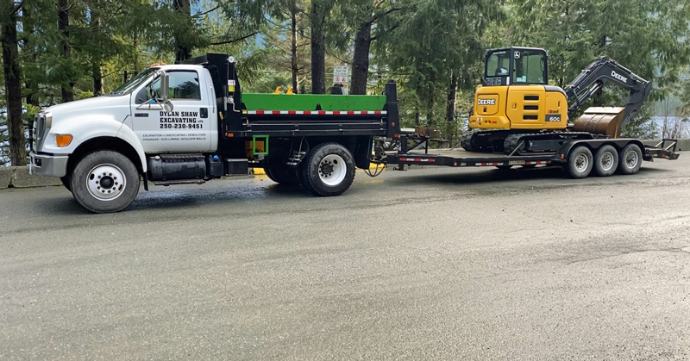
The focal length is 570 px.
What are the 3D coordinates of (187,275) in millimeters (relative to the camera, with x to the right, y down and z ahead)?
(-1537, 926, 5594)

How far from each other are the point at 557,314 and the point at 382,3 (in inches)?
589

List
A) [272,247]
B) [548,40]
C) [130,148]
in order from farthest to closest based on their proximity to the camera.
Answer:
[548,40] > [130,148] > [272,247]

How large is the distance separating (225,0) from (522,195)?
835 cm

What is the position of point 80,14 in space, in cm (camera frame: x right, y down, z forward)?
(-635, -400, 1376)

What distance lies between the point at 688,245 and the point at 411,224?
11.2ft

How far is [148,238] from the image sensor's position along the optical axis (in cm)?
701

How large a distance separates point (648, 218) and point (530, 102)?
5.25 m

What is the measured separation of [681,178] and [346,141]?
8.03 metres

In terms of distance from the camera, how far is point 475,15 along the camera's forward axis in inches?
639

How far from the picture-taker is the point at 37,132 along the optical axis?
864 centimetres

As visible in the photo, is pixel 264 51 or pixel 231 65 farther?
pixel 264 51

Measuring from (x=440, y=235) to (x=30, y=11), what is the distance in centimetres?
949

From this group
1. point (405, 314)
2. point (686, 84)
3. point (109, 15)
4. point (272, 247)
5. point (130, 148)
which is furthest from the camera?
point (686, 84)

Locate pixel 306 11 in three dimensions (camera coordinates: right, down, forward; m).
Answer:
(-1.01, -4.45, 15.09)

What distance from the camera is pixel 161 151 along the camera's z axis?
9.18 m

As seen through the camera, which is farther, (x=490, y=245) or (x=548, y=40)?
(x=548, y=40)

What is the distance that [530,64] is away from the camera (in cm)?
1350

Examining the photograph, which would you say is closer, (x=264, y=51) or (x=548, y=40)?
(x=264, y=51)

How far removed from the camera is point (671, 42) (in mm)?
20141

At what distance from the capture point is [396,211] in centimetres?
897

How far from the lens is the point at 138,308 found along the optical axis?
15.4 ft

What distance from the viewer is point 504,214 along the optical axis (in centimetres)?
877
